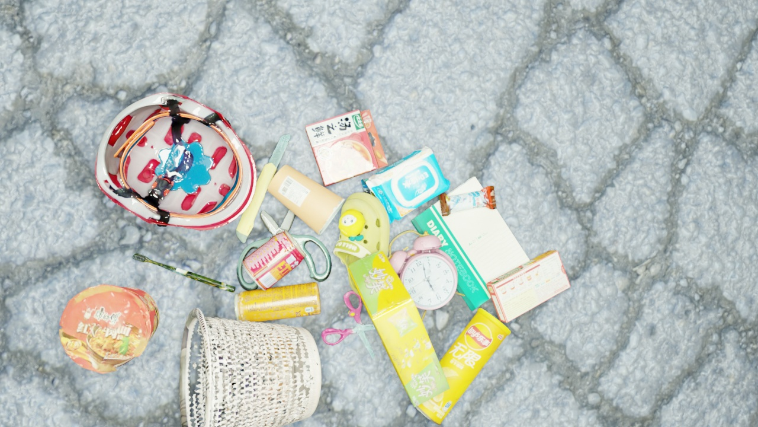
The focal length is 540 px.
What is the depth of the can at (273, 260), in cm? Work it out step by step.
Edge pixels: (252, 278), (297, 242)
True size parallel to the image plane ~ 10.0 cm
Size in the image = sqrt((297 - 252)**2 + (278 - 242)**2) = 58 px
Distance from the camera = focal length * true size / size in the image = 540 * 10.0 / 58 = 93.1 cm
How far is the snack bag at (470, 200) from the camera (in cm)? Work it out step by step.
Edge pixels: (440, 205), (495, 197)
True size parallel to the image plane ~ 10.2 cm
Size in the image = sqrt((495 - 440)**2 + (205 - 197)**2) = 56 px
Distance from the camera = focal length * true size / size in the image = 540 * 10.2 / 56 = 98.4 cm
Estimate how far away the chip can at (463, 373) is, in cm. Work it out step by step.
Edge pixels: (495, 318), (422, 414)
True size parallel to the image plane ~ 21.8 cm
Size in the image = sqrt((495 - 422)**2 + (414 - 318)**2) = 121 px
Distance from the camera = focal length * true size / size in the image = 540 * 21.8 / 121 = 97.3 cm
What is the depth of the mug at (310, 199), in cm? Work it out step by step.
Edge pixels: (273, 176), (333, 218)
True size parallel to the image plane ~ 13.0 cm
Size in the image = sqrt((333 - 273)**2 + (218 - 176)**2) = 73 px
Distance from the camera = focal length * true size / size in the image = 540 * 13.0 / 73 = 96.2 cm
